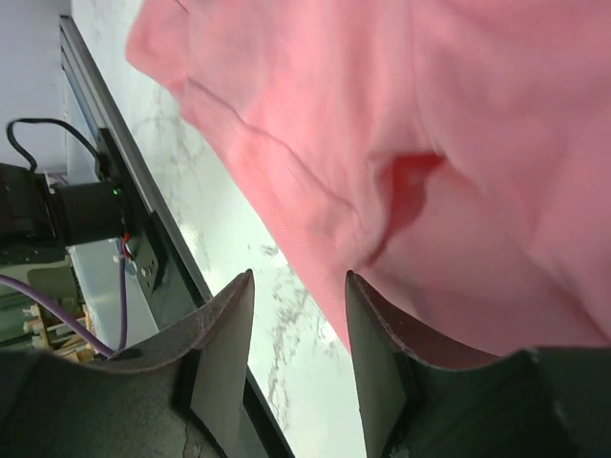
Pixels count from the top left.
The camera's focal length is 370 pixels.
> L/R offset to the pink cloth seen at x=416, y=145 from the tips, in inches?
1.5 in to the right
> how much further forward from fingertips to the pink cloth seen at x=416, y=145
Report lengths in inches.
0.5 in
